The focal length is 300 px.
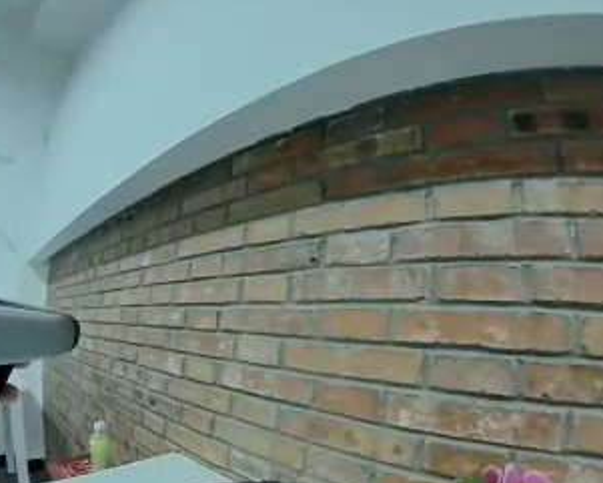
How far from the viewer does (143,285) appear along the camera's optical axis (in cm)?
81.4

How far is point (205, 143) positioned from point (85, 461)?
1.072 m

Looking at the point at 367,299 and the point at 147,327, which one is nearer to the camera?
the point at 367,299

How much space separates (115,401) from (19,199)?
68.09 inches

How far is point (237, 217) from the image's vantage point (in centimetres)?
65.4

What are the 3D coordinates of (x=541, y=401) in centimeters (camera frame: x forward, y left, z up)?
(28.4, -29.8, -16.7)

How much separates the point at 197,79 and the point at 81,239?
3.539ft

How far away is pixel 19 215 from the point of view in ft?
5.166

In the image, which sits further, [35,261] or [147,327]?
[35,261]

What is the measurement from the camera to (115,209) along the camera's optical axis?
2.995 ft

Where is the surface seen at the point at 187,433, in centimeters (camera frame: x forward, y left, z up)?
(56.3, 26.2, -43.1)

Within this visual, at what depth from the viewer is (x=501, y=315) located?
0.346 m

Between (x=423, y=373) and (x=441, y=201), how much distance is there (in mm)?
242

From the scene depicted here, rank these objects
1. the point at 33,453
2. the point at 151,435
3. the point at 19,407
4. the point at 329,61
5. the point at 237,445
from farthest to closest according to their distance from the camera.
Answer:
the point at 33,453, the point at 19,407, the point at 151,435, the point at 237,445, the point at 329,61

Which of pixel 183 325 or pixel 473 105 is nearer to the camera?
pixel 473 105

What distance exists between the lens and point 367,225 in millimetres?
485

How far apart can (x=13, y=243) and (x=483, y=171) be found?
2358 millimetres

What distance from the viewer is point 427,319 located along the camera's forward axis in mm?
392

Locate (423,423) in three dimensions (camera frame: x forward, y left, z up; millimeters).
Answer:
(344, -172, -232)

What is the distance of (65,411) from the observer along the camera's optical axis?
3.417 ft

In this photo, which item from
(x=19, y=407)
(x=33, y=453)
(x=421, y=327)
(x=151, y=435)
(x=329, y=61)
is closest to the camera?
(x=421, y=327)

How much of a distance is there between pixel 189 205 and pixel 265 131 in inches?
12.14

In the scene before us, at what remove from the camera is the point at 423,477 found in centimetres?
31.4
